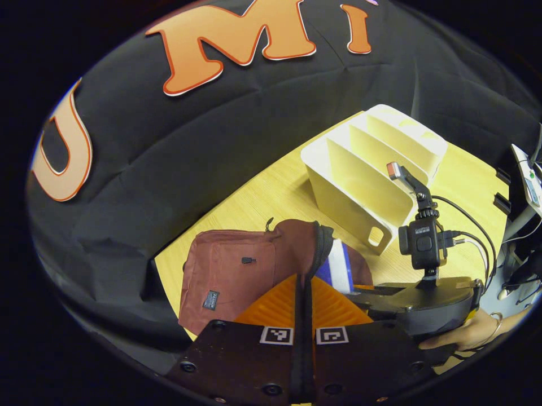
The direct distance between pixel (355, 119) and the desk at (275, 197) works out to 0.340 metres.
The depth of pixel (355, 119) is 0.374 metres.
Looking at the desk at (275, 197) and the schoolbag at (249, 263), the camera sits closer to the schoolbag.
